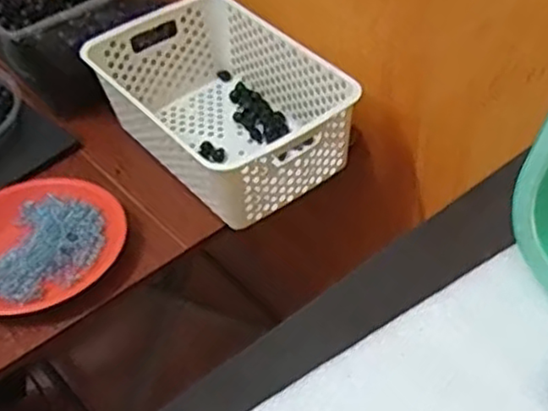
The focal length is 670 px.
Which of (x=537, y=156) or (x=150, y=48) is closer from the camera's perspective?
(x=537, y=156)

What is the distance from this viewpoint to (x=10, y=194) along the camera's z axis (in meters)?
0.848

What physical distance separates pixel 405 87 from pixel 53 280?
47.1 centimetres

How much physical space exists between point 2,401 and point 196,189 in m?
0.624

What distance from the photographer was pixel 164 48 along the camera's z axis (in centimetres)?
96.0

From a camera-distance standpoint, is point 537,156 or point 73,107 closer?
point 537,156

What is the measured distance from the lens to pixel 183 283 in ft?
3.972

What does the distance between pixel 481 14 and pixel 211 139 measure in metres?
0.371

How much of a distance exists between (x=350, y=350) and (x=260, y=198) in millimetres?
383

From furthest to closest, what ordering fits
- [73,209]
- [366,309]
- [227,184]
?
[73,209] > [227,184] > [366,309]

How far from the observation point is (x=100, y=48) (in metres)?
0.896

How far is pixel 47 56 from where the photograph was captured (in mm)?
942

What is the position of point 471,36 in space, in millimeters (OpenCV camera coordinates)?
(230, -194, 784)

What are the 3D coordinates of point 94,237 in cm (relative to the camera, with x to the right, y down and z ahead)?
(-20.3, 3.9, 79.2)

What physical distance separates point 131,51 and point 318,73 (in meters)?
0.257

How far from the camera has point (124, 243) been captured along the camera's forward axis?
779mm

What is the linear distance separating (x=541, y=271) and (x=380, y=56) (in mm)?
482

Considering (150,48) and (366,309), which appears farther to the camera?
(150,48)

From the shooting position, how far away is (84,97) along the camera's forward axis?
103.2 centimetres

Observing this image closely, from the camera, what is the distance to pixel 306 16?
0.975 meters

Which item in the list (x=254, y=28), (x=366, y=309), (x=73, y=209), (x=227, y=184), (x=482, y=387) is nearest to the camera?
(x=482, y=387)

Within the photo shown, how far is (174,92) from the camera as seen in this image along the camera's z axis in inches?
39.07

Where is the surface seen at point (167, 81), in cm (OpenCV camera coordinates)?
(-14.3, -16.8, 98.3)
